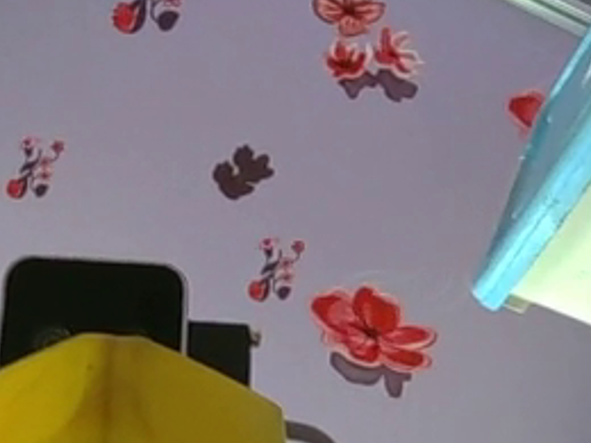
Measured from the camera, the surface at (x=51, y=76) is 867 millimeters away.
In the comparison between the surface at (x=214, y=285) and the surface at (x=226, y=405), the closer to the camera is the surface at (x=226, y=405).
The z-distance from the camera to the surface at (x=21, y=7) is 888 millimeters.
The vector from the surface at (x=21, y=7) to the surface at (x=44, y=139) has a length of 140 millimeters.
